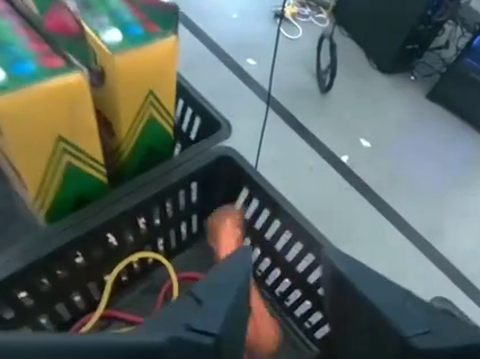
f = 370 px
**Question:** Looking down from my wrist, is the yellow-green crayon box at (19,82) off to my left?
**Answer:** Yes.

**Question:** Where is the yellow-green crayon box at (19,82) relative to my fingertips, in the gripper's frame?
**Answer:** Left 3.0 inches, up 2.0 inches, forward 0.3 inches.

